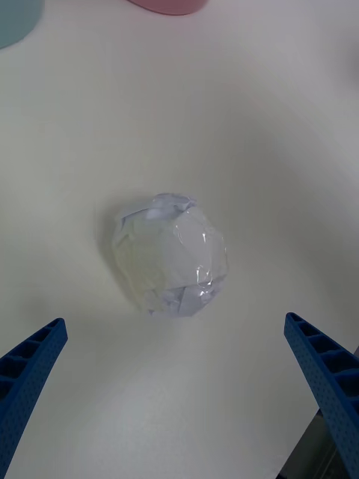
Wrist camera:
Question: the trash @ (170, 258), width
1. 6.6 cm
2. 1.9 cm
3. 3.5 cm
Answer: 1

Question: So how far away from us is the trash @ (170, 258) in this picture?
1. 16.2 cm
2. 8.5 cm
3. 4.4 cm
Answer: 1

